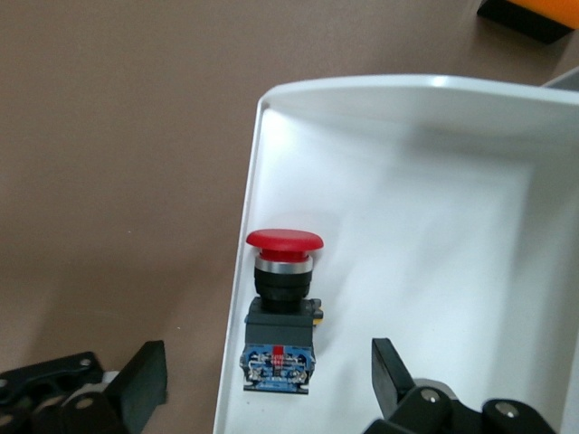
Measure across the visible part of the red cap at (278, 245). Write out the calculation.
True size ≈ 3.2 cm
Opposite edges: (252, 245), (323, 245)
Apparent size = 323 - 252 = 71 px
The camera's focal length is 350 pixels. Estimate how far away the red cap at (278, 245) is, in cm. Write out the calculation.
Depth = focal length × true size / apparent size = 350 × 3.2 / 71 = 15.8 cm
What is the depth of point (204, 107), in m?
0.341
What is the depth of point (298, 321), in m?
0.156
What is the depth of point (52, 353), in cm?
36.2
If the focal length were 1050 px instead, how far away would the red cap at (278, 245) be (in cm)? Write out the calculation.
Depth = focal length × true size / apparent size = 1050 × 3.2 / 71 = 47.3 cm
